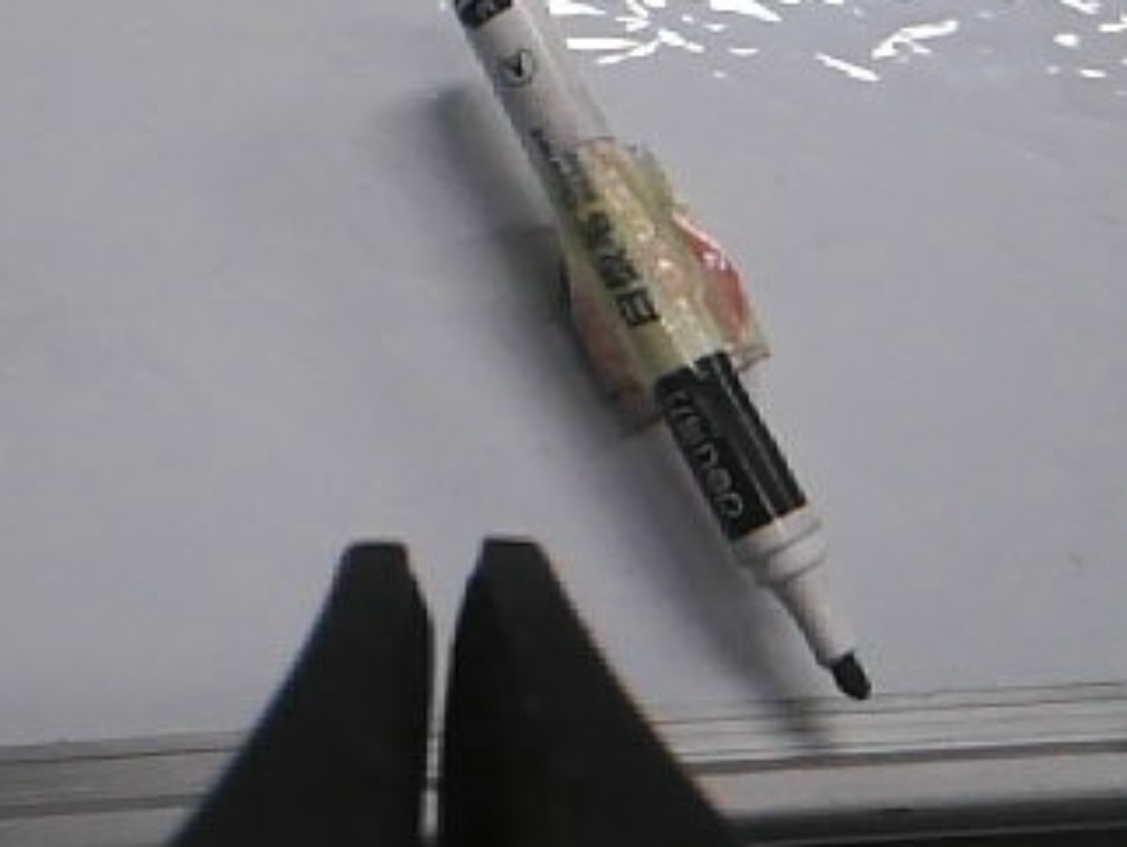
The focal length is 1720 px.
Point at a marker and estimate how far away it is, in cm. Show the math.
Pixel: (628, 246)
Edge pixels: (623, 350), (708, 308)
Size in the image = √((708 - 623)² + (350 - 308)²) = 95 px
Physical size ≈ 1.5 cm
Distance from the camera = focal length × physical size / size in the image = 1720 × 1.5 / 95 = 27.2 cm
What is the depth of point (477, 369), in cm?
30.1
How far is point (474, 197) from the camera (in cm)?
31.3
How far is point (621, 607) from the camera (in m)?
0.29
